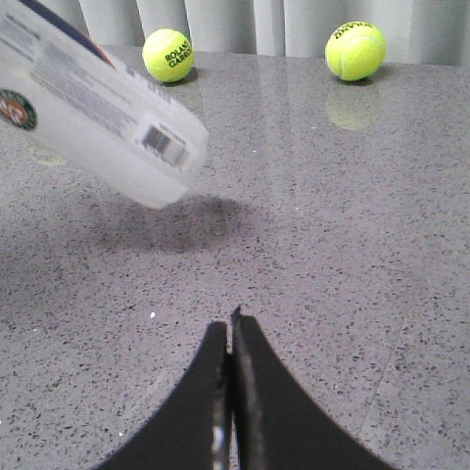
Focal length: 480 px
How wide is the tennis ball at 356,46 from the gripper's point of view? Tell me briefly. Around 6.8 cm, I'd say.
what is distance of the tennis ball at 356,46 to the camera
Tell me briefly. 55.1 cm or so.
